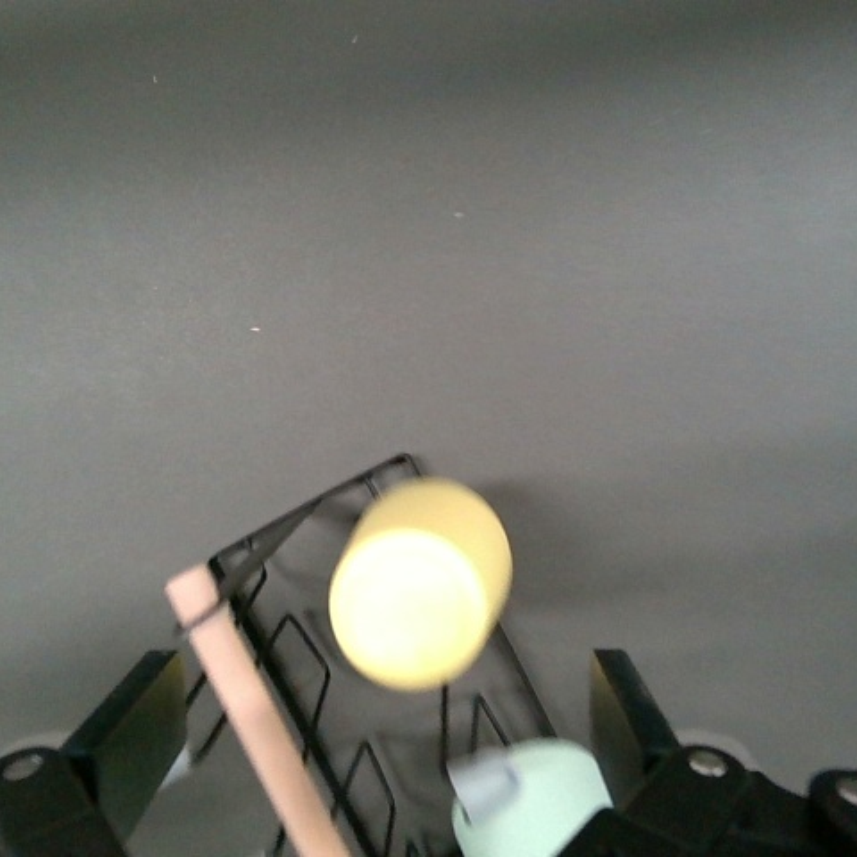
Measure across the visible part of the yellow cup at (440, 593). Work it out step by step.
Actual size ≈ 6.0 cm
Edges: (344, 549), (497, 619)
Size in the image = √((497 - 344)² + (619 - 549)²) = 168 px
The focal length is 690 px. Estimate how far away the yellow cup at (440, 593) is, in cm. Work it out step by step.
Depth = focal length × actual size / size in the image = 690 × 6.0 / 168 = 24.6 cm
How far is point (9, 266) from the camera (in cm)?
39.0
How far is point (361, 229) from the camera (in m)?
0.381
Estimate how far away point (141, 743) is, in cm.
13.0
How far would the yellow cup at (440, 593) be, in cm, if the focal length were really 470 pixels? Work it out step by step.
Depth = focal length × actual size / size in the image = 470 × 6.0 / 168 = 16.8 cm
